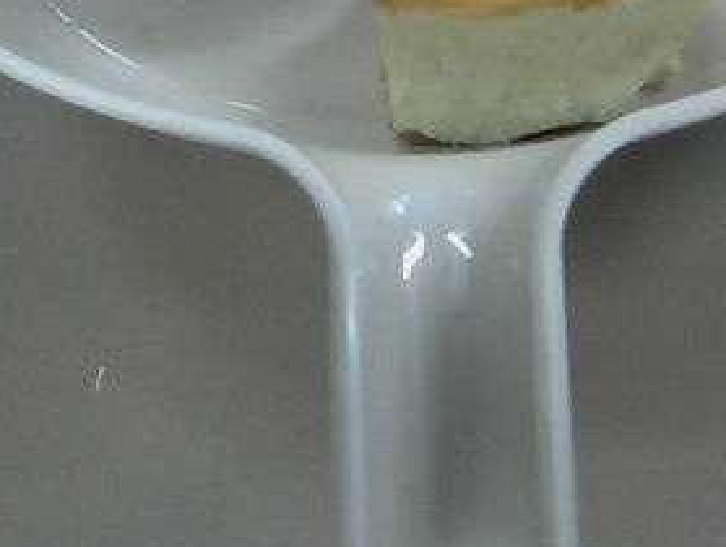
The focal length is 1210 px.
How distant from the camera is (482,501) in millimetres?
160

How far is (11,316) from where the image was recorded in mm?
244

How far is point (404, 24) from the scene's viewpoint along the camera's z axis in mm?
201

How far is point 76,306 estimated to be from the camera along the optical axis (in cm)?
24.3

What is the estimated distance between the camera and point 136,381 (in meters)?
0.241

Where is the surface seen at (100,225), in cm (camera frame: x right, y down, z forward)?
(-5.3, -1.0, 24.4)

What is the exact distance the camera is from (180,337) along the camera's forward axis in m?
0.242

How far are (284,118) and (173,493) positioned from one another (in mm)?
76

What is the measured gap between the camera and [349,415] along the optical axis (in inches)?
6.27

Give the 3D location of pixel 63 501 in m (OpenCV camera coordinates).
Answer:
(-0.059, 0.044, 0.240)

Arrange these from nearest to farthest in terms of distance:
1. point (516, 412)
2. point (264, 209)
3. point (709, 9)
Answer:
point (516, 412) → point (709, 9) → point (264, 209)

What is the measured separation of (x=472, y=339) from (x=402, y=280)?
0.012 m

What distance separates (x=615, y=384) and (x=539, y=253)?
84 mm

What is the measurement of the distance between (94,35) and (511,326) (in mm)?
115

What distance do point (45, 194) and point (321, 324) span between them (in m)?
0.062

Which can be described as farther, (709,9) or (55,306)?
(55,306)

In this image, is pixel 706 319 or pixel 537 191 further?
pixel 706 319

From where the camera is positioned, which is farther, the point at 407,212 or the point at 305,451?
the point at 305,451

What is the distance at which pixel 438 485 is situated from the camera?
0.161 m

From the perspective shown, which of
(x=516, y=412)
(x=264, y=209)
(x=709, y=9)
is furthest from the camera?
(x=264, y=209)

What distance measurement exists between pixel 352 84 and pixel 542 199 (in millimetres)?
77

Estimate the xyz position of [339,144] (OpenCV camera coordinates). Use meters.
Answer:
(-0.004, -0.024, 0.220)

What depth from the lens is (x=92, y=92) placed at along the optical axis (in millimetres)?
172
